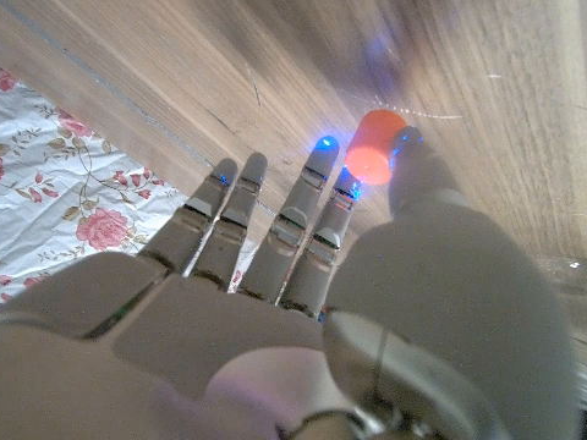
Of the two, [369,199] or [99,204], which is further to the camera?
[99,204]

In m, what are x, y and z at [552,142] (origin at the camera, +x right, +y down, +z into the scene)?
(0.129, -0.036, 0.144)

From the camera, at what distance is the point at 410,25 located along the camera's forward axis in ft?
0.415

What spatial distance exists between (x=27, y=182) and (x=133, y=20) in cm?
42.9

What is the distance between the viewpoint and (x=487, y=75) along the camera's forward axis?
0.131 meters

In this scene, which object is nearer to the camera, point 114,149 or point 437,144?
point 437,144

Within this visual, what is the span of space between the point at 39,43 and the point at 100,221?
0.302 meters

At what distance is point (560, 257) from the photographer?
0.218 meters

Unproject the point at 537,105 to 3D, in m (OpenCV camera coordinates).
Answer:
(0.111, -0.048, 0.133)

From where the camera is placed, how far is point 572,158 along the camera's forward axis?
147 millimetres

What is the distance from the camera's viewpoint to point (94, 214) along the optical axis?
20.11 inches

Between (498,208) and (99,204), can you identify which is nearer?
(498,208)

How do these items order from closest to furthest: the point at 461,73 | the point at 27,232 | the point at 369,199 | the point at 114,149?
the point at 461,73, the point at 369,199, the point at 27,232, the point at 114,149

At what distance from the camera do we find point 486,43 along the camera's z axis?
0.396 feet

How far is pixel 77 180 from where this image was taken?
499 mm

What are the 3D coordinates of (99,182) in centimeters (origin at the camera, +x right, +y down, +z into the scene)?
(-37.8, -6.7, 51.9)

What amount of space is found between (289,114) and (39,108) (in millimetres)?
509

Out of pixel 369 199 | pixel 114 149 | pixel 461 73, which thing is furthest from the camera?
pixel 114 149

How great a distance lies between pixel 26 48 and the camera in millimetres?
324

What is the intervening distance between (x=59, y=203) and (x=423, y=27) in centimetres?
60.3

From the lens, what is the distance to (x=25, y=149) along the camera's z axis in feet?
1.487

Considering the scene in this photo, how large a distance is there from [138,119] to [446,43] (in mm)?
361

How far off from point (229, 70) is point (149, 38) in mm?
70
